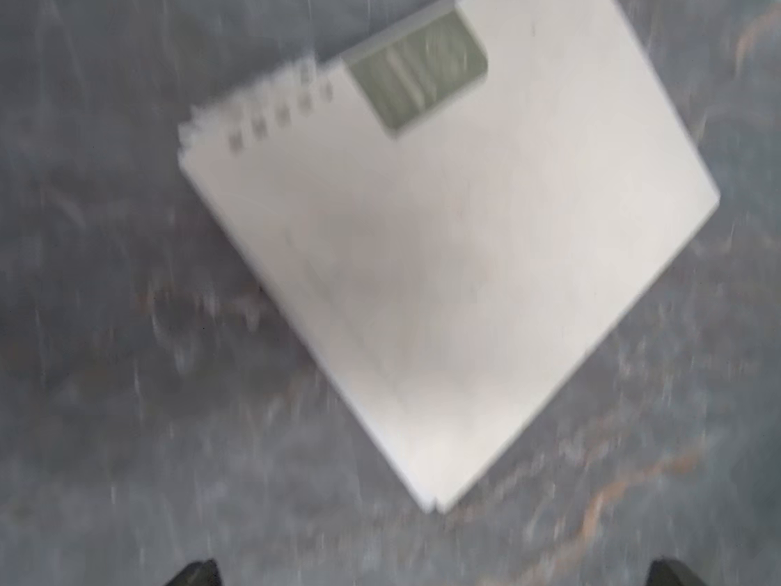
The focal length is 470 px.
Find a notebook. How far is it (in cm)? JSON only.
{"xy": [458, 187], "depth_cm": 19.5}
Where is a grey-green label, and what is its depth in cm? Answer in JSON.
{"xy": [407, 76], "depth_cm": 19.5}
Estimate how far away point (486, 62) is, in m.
0.211
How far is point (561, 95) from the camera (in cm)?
22.4
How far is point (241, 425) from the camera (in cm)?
15.9
